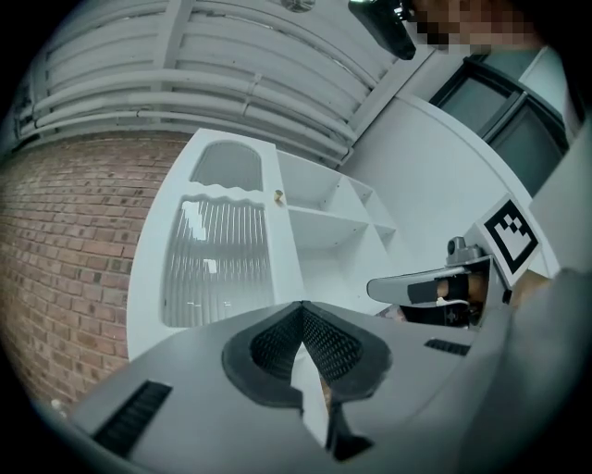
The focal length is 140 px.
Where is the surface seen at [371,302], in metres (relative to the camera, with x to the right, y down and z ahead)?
(0.295, 0.266, 0.493)

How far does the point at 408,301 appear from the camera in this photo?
4.00 inches

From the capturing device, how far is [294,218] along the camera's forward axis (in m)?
0.407

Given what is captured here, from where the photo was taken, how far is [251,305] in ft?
0.671

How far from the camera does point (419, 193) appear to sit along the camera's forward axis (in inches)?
30.33

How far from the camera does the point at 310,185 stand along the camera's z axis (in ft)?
2.276

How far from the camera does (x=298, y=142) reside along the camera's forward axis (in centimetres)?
104.2

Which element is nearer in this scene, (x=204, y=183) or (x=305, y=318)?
(x=305, y=318)

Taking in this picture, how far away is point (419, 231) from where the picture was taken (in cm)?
77.1

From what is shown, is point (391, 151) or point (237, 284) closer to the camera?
point (237, 284)

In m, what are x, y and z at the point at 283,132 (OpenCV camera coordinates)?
(-0.113, -0.816, 0.954)

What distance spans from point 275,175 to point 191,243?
28.3 centimetres

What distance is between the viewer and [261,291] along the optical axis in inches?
8.79

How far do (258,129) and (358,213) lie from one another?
94.1 cm

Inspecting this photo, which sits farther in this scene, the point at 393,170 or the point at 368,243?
the point at 393,170

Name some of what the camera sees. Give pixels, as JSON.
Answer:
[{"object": "brick wall", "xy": [69, 249]}]

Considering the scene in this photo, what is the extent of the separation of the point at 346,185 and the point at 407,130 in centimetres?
89.5

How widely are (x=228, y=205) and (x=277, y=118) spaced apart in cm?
93.5
